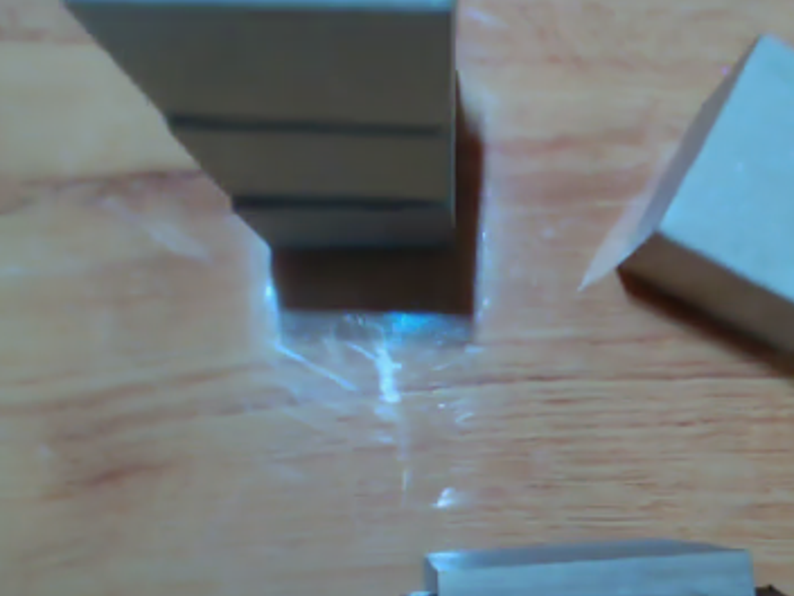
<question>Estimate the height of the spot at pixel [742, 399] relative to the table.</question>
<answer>0.0 cm</answer>
